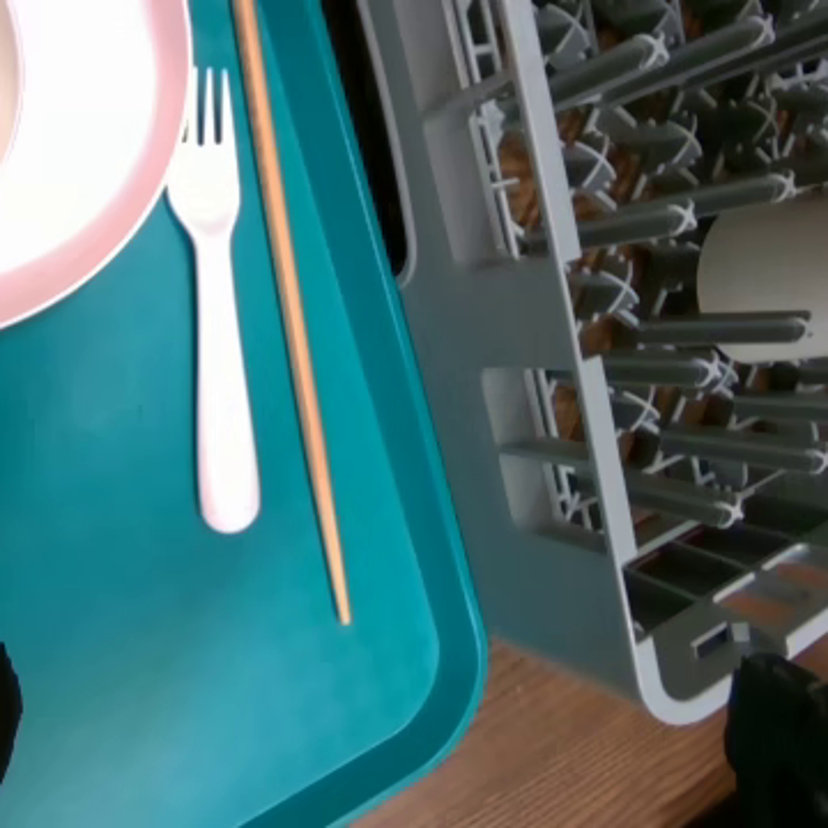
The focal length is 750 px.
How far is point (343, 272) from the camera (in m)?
0.289
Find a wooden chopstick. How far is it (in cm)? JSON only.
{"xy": [304, 380], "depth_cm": 28.3}
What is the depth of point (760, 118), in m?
0.347
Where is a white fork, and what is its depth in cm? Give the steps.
Position in the image: (205, 164)
Edge pixels: (195, 70), (226, 531)
Apparent span = √((226 - 195)² + (531 - 70)²) = 462 px
Physical span ≈ 16.2 cm
Distance from the camera = focal length · physical span / apparent span = 750 · 16.2 / 462 = 26.3 cm
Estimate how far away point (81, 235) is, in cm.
23.9
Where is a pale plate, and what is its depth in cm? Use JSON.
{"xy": [109, 47], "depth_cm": 24.1}
